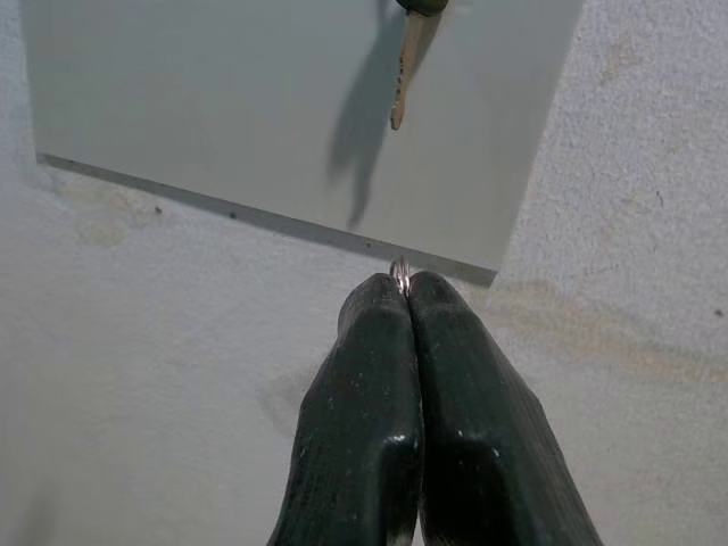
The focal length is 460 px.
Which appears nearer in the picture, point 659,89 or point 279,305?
point 659,89

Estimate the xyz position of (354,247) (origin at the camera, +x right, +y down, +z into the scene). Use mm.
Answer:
(-6, -11, 248)

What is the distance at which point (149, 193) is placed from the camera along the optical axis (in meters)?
0.279

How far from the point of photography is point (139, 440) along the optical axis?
37.0 centimetres

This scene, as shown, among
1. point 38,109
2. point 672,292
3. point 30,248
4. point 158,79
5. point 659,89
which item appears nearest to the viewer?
point 659,89

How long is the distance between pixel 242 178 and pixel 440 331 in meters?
0.205

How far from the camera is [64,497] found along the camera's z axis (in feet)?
1.438

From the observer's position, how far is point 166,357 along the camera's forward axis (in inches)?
12.82

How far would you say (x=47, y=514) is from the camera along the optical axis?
460 millimetres

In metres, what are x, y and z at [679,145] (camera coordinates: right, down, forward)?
(0.129, -0.051, 0.188)

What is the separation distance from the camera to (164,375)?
1.091ft

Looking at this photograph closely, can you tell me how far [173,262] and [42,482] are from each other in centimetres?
31.9

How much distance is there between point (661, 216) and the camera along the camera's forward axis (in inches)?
7.86

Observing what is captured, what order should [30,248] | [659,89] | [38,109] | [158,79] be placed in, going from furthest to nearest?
[30,248] → [38,109] → [158,79] → [659,89]

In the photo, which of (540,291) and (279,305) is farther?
(279,305)

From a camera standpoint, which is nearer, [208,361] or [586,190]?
[586,190]

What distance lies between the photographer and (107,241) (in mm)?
304

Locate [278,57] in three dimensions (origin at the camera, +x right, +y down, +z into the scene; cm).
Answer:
(-4.2, -10.2, 22.1)

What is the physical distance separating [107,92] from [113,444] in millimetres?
282

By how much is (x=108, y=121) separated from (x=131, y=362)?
0.173 metres

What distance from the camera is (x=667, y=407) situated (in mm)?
229

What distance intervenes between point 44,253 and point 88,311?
50 mm

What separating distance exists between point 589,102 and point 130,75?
9.23 inches
